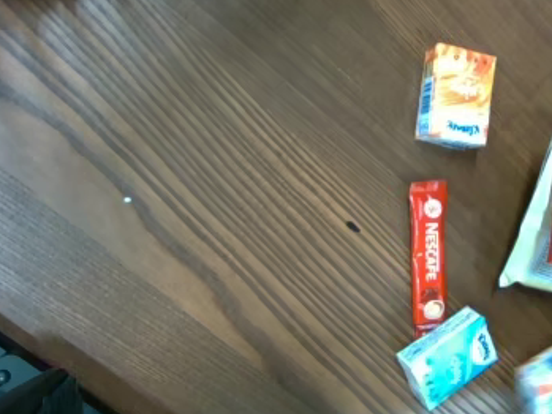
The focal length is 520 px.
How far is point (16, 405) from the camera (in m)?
0.077
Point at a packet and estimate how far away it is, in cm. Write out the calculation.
Pixel: (454, 103)
Endpoints: (450, 145), (461, 48)
Apparent size = sqrt((461 - 450)^2 + (145 - 48)^2) = 98 px
Actual size: about 7.7 cm
Distance = focal length * actual size / apparent size = 520 * 7.7 / 98 = 40.9 cm
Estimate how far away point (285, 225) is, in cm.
39.1
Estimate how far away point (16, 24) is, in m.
0.333
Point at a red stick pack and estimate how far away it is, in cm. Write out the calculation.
Pixel: (429, 195)
Endpoints: (428, 182), (428, 331)
Apparent size = 331 - 182 = 149 px
Actual size: about 12.2 cm
Distance = focal length * actual size / apparent size = 520 * 12.2 / 149 = 42.6 cm
